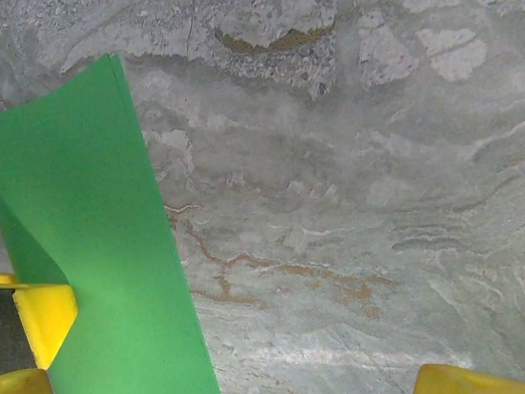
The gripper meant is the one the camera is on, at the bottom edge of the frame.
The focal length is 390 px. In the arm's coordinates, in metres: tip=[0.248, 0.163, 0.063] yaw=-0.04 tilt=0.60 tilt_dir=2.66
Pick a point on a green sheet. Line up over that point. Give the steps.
Green sheet: at (68, 173)
Spot straight below the gripper: (309, 316)
Error right in the picture ≈ -0.117 m
Error up in the picture ≈ 0.049 m
Picture right, in the arm's axes = (cos(yaw), sin(yaw)) = (cos(-0.04), sin(-0.04)) = (0.999, -0.040)
Picture up, in the arm's axes = (-sin(yaw), cos(yaw)) = (0.040, 0.999)
Move = error right × picture right + error up × picture up = -0.117 × (0.999, -0.040) + 0.049 × (0.040, 0.999) = (-0.115, 0.054) m
Target = tip + move = (0.248, 0.163) + (-0.115, 0.054) = (0.133, 0.217) m
Distance to move = √((-0.115)² + 0.054²) = 0.127 m
Lined up before moving (within 0.02 m)? 0.127 ≥ 0.02, so no
